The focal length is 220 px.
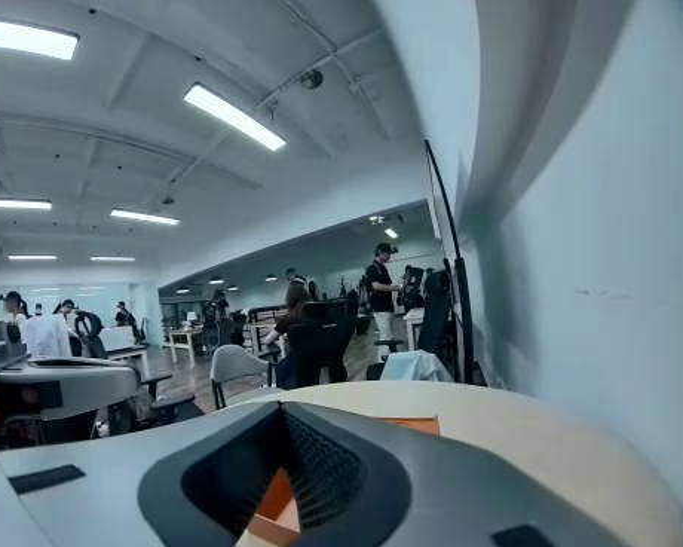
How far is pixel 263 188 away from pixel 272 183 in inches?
8.10

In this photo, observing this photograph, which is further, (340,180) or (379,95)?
(340,180)

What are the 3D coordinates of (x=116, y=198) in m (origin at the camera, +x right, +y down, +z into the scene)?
(-4.172, -1.576, 2.857)

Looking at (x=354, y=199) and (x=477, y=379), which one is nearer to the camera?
(x=477, y=379)

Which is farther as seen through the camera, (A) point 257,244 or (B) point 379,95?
(A) point 257,244

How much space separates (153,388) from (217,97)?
2.349 metres

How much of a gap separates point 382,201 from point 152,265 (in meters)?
6.502

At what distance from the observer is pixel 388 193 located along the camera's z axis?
309.4 centimetres

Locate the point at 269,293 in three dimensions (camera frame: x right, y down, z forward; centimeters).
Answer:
(-171.3, 47.8, 517.3)

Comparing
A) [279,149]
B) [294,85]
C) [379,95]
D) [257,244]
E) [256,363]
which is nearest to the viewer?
[256,363]

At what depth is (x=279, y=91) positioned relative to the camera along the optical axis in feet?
5.678

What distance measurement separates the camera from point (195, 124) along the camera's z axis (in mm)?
2119

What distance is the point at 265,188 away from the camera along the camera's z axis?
151.19 inches

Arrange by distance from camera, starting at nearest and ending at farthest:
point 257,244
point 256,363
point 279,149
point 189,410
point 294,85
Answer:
point 189,410 < point 256,363 < point 294,85 < point 279,149 < point 257,244

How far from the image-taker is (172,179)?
3.033 meters

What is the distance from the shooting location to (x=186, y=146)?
240.2 centimetres

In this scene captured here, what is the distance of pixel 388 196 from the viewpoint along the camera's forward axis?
3093mm

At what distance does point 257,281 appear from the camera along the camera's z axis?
5.221m

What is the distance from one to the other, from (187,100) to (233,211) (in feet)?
9.816

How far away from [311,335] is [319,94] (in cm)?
246.6

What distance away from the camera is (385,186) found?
10.197 ft

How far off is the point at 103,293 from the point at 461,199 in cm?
702.3

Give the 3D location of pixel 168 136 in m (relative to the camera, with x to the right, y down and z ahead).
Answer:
(-2.093, -1.848, 2.097)
